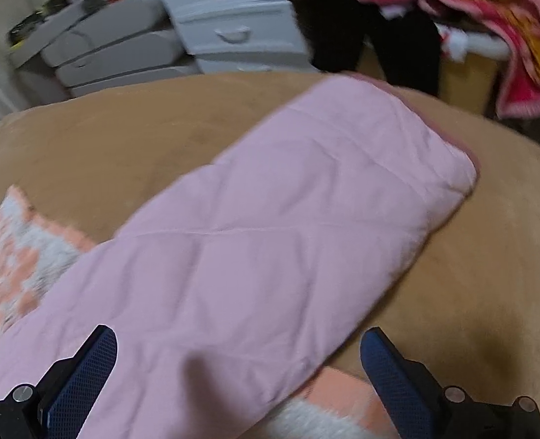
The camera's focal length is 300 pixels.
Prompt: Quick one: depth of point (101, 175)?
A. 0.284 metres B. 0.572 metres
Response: A

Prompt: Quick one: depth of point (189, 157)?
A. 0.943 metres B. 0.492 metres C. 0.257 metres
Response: C

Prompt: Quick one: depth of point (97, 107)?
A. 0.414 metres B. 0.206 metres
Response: A

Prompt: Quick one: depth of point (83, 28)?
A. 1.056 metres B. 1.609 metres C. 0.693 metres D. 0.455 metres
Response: A

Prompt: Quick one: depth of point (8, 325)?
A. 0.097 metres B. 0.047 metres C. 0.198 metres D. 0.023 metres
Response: C

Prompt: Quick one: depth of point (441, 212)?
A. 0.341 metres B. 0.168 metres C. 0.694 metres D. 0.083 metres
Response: B

